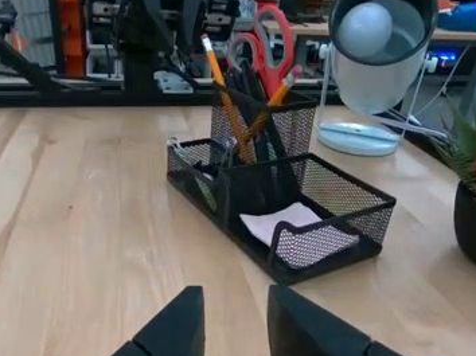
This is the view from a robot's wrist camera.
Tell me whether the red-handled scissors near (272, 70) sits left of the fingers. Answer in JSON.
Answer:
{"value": false}
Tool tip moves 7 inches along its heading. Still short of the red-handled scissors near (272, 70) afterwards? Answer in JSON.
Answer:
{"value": true}
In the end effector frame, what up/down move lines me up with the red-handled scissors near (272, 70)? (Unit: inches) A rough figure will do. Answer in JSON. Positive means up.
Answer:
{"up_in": 2}
